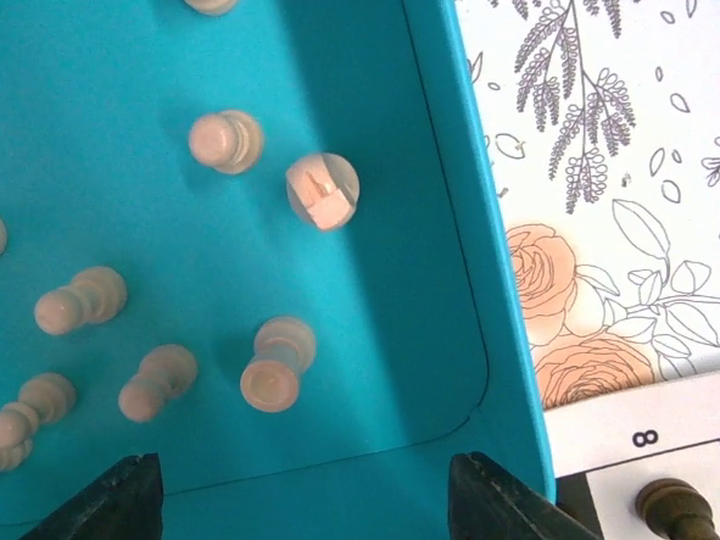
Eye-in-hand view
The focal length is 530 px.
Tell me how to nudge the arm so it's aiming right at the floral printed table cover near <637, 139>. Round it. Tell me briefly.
Go 8 cm to the right and 5 cm up.
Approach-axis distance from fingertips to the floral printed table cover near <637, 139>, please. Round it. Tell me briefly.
About 6 cm, forward only.
